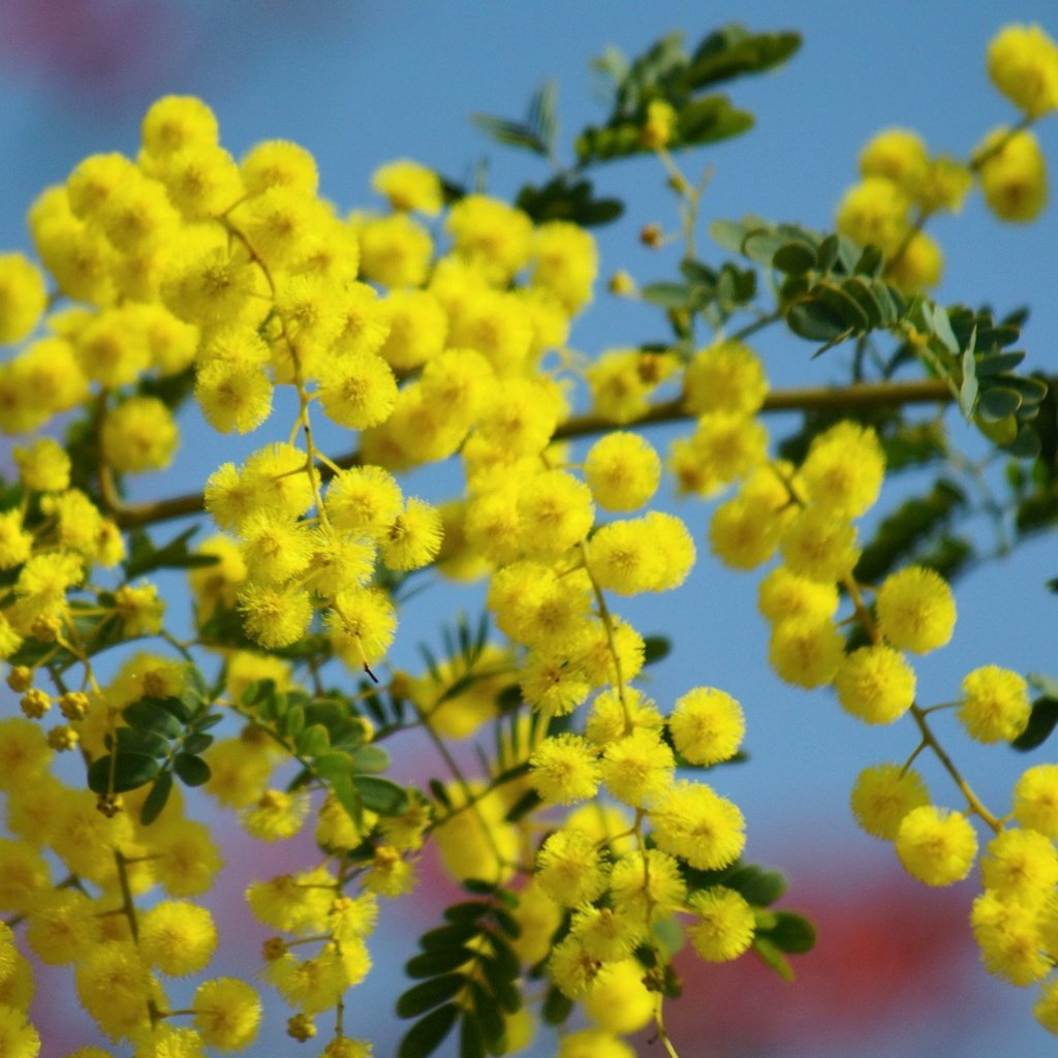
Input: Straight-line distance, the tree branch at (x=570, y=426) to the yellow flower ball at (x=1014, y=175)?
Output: 6.4cm
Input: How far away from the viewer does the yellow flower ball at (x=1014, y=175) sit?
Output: 28.8cm
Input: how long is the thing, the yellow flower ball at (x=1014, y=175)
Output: 1.2cm
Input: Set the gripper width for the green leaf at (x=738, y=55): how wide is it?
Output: 0.6cm
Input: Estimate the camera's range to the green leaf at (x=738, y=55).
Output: 30.0cm
